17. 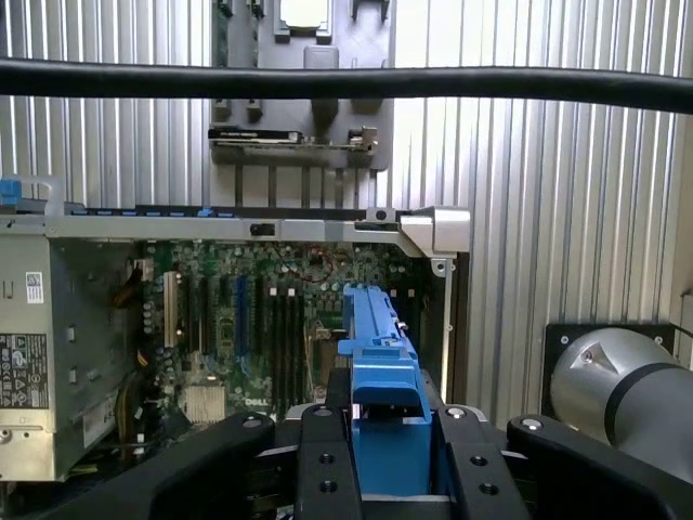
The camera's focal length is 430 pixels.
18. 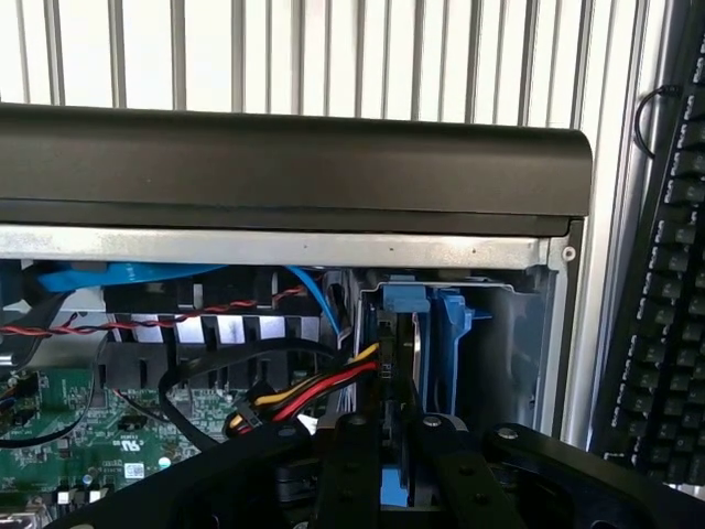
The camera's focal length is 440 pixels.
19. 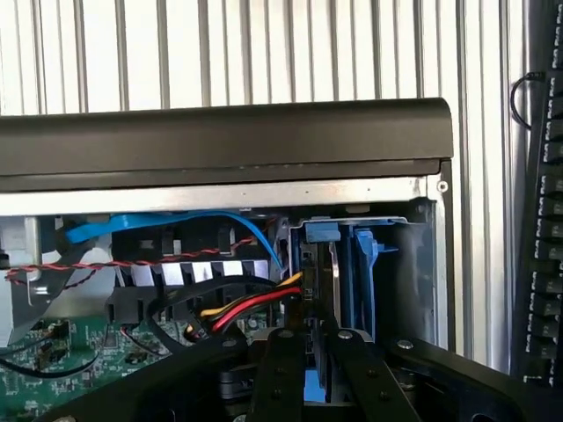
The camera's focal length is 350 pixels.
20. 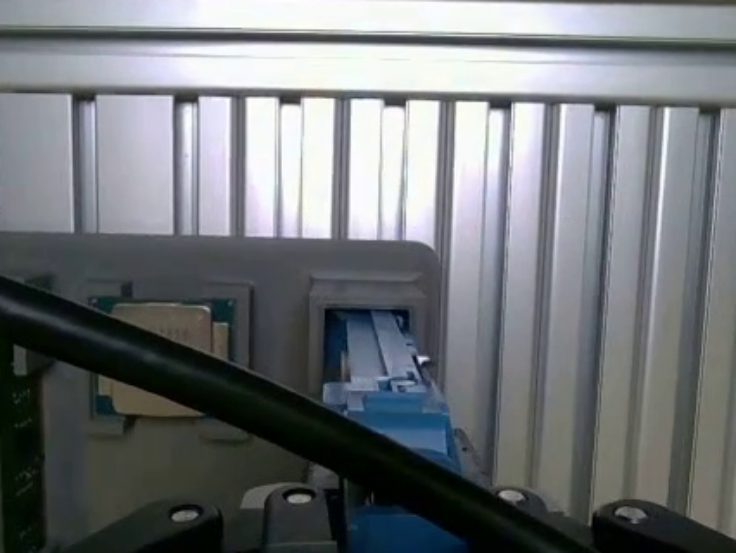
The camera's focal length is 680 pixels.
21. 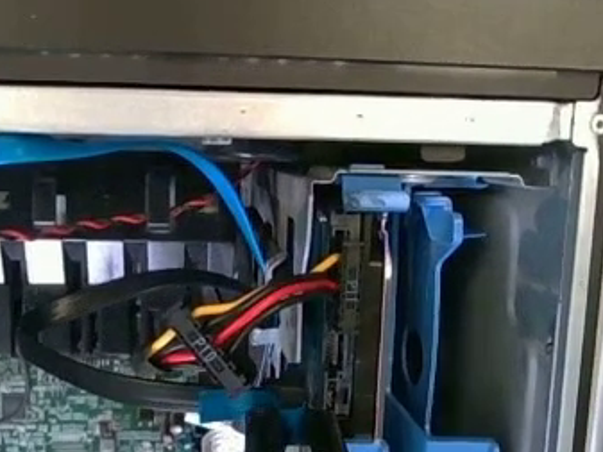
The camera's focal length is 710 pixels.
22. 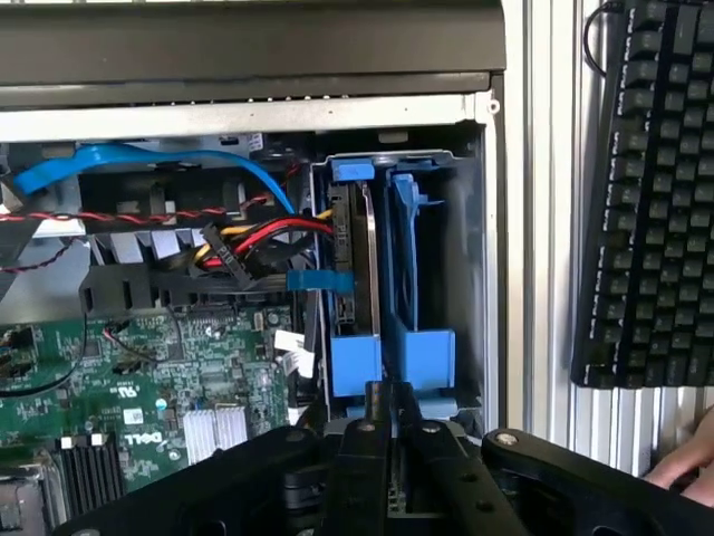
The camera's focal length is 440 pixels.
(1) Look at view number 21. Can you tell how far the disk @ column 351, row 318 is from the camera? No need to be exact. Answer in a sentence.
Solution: The camera sees the disk @ column 351, row 318 at a depth of 196 mm.
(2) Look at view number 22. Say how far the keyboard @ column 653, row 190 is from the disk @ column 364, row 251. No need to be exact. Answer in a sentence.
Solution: The keyboard @ column 653, row 190 and the disk @ column 364, row 251 are 261 mm apart.
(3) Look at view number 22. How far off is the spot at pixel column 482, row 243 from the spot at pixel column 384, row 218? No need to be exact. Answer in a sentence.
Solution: Between the spot at pixel column 384, row 218 and the spot at pixel column 482, row 243, the distance is 57 mm.
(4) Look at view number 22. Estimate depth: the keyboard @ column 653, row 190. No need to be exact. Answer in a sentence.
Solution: The camera sees the keyboard @ column 653, row 190 at a depth of 323 mm.
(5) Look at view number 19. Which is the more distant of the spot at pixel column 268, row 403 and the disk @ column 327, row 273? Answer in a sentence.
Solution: Comparing the spot at pixel column 268, row 403 with the disk @ column 327, row 273, the object at greater depth is the disk @ column 327, row 273.
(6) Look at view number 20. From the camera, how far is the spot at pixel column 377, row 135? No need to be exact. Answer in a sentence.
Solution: The spot at pixel column 377, row 135 is at a depth of 261 mm.
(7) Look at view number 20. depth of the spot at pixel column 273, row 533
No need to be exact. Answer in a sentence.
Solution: The estimated depth of the spot at pixel column 273, row 533 from the camera is 100 mm.
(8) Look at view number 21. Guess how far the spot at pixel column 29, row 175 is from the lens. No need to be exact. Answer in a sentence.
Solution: The z-distance from the camera to the spot at pixel column 29, row 175 is 222 mm.
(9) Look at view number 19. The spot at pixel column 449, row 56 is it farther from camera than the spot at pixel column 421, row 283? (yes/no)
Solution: Yes.
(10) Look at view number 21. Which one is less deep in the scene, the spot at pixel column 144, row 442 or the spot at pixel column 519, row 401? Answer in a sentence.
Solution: Of the spot at pixel column 519, row 401 and the spot at pixel column 144, row 442, the one nearer the lens is the spot at pixel column 519, row 401.
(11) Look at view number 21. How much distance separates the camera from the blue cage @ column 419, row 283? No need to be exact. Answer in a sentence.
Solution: The blue cage @ column 419, row 283 sits 235 mm from the camera.
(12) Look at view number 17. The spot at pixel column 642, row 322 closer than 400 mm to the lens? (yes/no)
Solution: No.
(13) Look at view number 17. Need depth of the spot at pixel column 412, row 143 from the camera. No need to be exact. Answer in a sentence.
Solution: The spot at pixel column 412, row 143 is at a depth of 504 mm.
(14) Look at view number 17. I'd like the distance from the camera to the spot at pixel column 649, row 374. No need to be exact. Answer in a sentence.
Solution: The camera sees the spot at pixel column 649, row 374 at a depth of 431 mm.
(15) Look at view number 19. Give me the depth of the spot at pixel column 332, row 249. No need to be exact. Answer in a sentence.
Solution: The image puts the spot at pixel column 332, row 249 at a depth of 178 mm.
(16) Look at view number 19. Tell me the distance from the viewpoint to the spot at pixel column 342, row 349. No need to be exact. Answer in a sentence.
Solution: The range from the camera to the spot at pixel column 342, row 349 is 101 mm.
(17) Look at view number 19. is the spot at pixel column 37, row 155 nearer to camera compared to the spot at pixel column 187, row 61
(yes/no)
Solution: Yes.
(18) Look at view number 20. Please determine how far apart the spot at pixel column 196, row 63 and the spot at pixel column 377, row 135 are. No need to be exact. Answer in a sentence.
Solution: The real-world distance between the spot at pixel column 196, row 63 and the spot at pixel column 377, row 135 is approximately 75 mm.
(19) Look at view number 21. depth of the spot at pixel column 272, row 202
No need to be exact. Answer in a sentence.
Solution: The range from the camera to the spot at pixel column 272, row 202 is 251 mm.
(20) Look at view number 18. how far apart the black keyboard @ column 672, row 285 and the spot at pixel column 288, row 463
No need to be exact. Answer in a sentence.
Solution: Between the black keyboard @ column 672, row 285 and the spot at pixel column 288, row 463, the distance is 316 mm.
